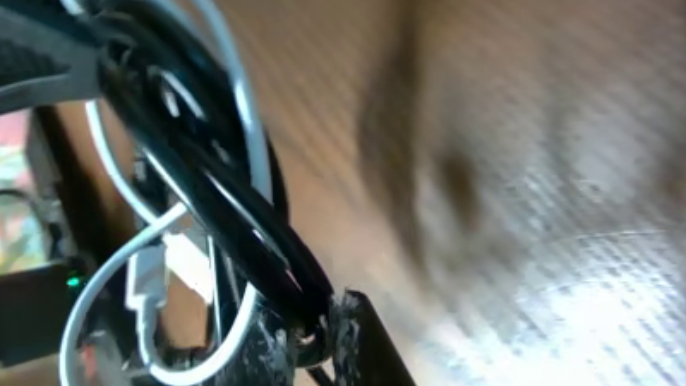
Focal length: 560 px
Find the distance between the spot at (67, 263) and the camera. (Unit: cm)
39.6
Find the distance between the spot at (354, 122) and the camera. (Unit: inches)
8.5
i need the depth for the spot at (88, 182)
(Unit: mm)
441
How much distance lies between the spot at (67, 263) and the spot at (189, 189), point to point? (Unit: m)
0.341
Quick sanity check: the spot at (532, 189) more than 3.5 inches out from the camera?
yep
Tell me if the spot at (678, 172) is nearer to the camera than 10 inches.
yep
